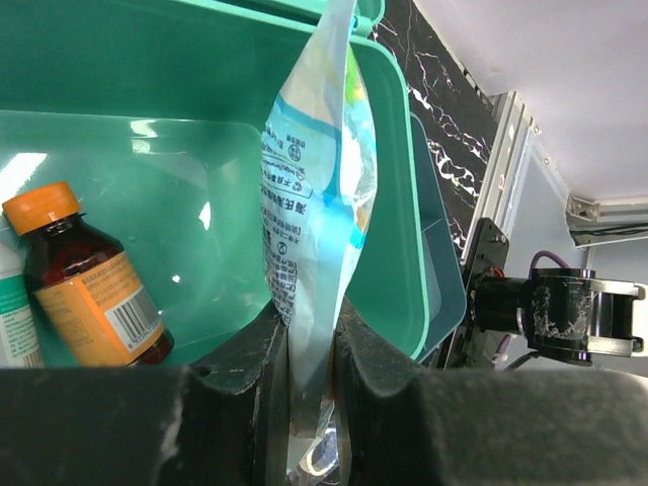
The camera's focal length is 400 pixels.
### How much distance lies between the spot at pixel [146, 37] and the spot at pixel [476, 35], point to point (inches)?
About 17.1 in.

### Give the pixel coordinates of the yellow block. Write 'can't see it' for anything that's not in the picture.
can't see it

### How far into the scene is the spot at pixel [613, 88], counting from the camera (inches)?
Estimated at 18.8 in.

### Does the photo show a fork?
no

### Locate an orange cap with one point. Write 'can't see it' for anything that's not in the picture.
[43, 207]

